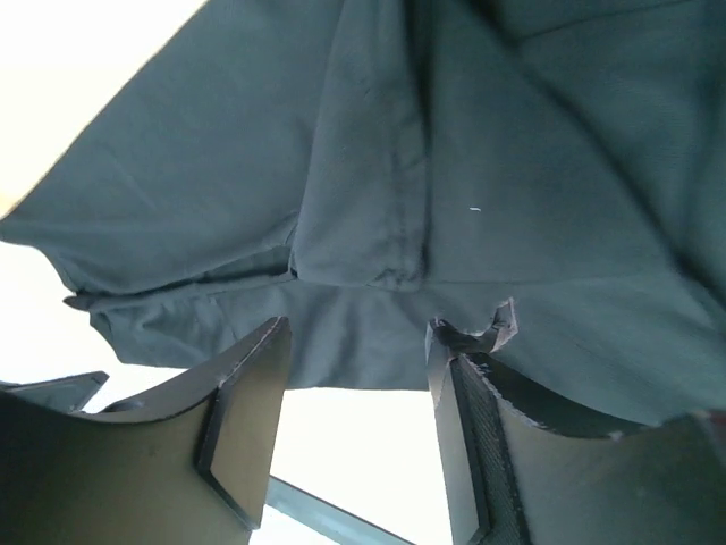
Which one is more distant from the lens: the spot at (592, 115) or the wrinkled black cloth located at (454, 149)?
Looks like the wrinkled black cloth located at (454, 149).
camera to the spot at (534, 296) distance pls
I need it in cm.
Around 18.6 centimeters.
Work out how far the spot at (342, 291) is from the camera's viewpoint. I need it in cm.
Somewhere near 24.0 centimeters.
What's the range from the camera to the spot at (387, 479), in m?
It's roughly 0.385 meters from the lens.
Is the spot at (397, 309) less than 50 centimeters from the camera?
yes
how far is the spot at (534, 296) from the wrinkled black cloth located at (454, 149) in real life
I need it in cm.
Approximately 7.1 centimeters.
